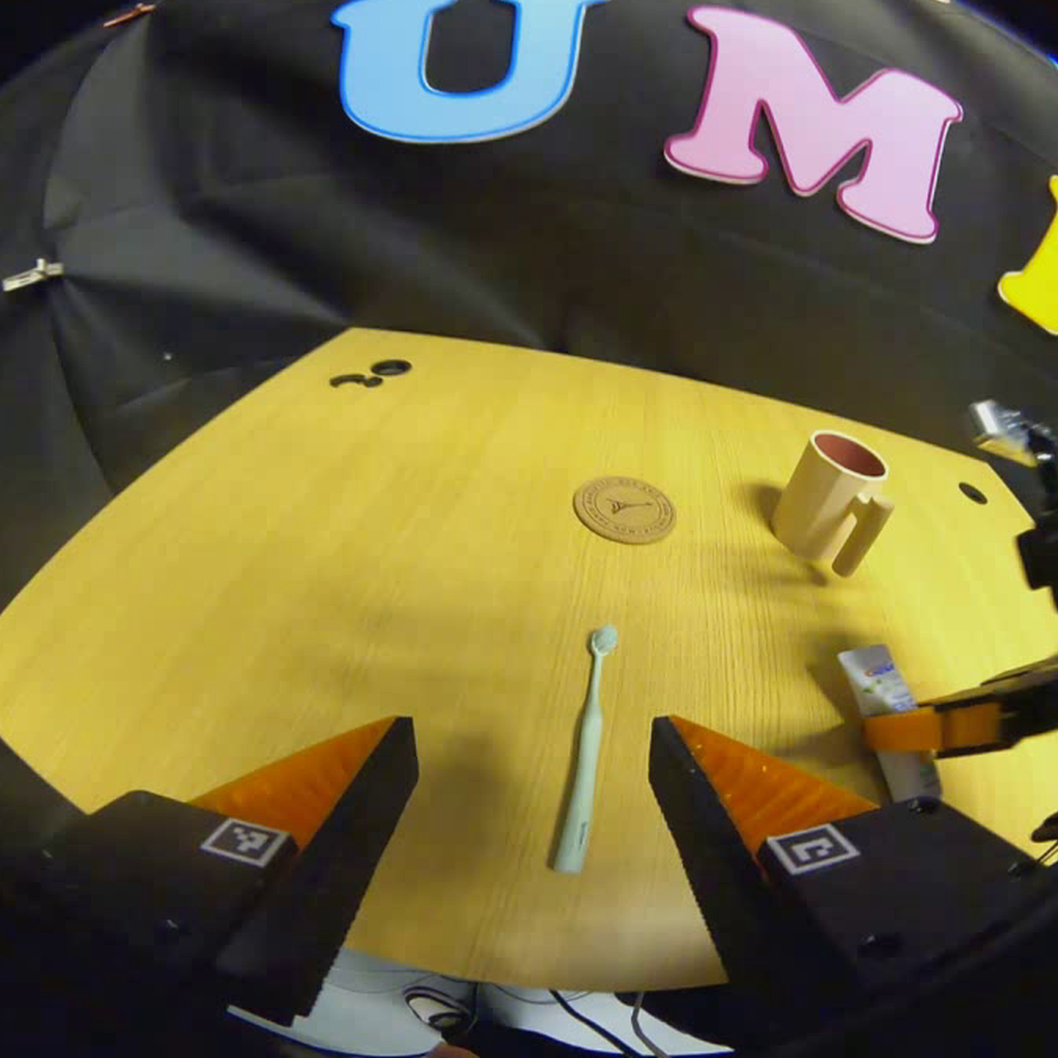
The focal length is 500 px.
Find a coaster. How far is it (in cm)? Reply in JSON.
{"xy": [625, 509], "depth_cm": 43.4}
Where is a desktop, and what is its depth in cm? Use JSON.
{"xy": [292, 556], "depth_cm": 33.9}
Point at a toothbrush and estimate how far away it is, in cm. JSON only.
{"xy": [584, 752], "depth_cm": 24.2}
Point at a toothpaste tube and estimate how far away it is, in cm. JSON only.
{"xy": [887, 689], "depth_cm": 24.1}
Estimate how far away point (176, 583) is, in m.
0.297
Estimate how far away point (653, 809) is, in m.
0.215
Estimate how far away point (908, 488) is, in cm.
54.0
